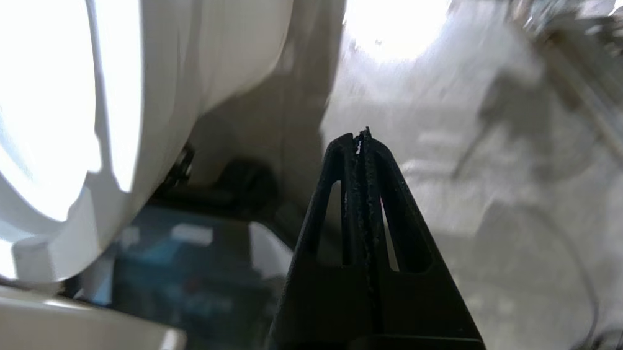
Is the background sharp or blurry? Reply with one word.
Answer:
Blurry
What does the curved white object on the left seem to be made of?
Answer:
Smooth, glossy plastic or ceramic
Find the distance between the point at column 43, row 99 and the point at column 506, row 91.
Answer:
Around 62.9 cm.
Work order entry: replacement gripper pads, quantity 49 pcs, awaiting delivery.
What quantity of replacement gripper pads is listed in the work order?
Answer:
The work order lists 49 pcs of replacement gripper pads.
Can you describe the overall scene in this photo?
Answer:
A black, tapered gripper points into the view from the bottom, above a pale, shiny floor. On the left are a large, curved white object and a dark, glossy one. Shadows and bright reflections show on the floor, and part of a frame-like object is visible at the upper right.
